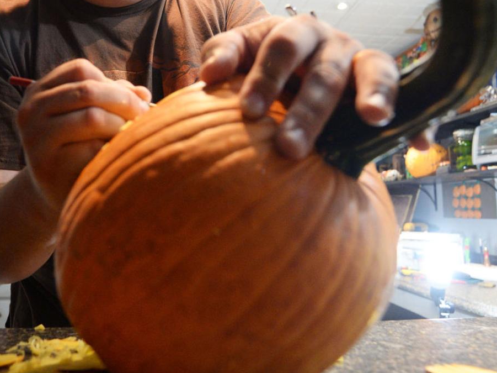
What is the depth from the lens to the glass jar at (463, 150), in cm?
353.9
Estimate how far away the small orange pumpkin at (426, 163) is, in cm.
406.6
